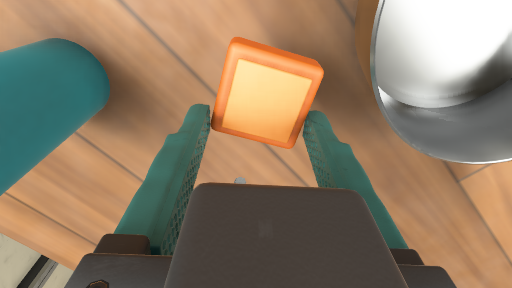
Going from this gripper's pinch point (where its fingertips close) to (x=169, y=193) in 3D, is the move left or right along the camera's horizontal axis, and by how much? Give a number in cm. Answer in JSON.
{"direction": "left", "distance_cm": 3.0}

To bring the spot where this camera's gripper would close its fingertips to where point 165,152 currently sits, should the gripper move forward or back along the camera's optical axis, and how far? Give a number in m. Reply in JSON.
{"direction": "back", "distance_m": 0.053}

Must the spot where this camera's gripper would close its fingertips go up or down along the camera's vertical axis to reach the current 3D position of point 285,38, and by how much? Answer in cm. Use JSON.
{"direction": "up", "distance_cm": 6.7}

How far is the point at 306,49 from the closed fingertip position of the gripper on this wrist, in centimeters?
9.0

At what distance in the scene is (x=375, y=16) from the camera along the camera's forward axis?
0.147m

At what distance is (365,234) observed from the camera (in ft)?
0.138

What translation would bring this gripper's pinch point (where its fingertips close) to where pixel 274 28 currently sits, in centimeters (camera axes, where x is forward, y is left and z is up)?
(4.7, -1.3, 7.4)

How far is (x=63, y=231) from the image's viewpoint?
32.4 centimetres

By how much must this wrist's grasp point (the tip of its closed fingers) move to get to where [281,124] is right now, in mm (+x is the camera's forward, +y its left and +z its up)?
(-11, -13, -3)

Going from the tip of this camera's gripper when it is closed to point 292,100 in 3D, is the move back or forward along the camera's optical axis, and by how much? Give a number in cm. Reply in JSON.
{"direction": "back", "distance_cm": 1.8}

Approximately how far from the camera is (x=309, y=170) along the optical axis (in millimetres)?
282

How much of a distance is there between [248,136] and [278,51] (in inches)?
1.96

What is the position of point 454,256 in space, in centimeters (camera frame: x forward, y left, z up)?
(35.0, -24.6, -13.9)

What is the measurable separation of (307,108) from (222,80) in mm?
49

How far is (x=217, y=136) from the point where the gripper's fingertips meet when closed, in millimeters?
101

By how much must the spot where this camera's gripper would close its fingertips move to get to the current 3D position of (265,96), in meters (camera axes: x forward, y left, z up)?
(-0.019, -0.004, 0.011)

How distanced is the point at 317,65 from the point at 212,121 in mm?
65

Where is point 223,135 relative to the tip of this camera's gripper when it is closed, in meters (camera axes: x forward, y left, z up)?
(0.094, 0.031, -0.006)

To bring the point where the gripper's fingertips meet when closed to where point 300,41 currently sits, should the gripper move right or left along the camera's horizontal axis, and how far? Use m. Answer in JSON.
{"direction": "right", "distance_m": 0.034}

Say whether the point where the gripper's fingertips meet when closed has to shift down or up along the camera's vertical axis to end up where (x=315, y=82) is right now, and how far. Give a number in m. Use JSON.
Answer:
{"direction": "up", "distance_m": 0.018}
